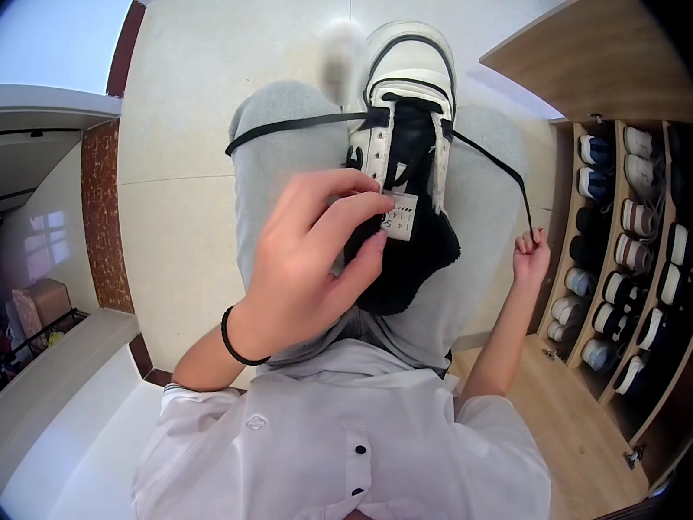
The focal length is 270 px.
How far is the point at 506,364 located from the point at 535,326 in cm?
54.8

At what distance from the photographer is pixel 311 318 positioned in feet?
0.568

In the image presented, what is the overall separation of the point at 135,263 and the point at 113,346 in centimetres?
36.7

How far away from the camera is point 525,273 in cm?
40.0

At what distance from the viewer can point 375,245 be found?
175 millimetres

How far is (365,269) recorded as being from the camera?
17.6cm

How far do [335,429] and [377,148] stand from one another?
0.258m

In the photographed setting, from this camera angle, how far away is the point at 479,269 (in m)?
0.247

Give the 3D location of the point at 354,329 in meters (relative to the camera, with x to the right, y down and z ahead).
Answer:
(0.013, 0.104, 0.393)

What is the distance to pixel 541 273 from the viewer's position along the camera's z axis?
388 millimetres

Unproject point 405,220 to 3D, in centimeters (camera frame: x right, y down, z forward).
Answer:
(4.9, -3.3, 21.6)

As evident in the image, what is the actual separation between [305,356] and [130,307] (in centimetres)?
95.3

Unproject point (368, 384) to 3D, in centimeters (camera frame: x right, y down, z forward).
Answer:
(3.1, 16.4, 32.7)

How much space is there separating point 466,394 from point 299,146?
1.440 feet

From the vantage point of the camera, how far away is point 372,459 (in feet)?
0.632

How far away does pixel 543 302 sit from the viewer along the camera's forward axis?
761mm

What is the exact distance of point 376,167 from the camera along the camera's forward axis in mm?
186

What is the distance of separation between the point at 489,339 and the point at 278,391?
0.350 m
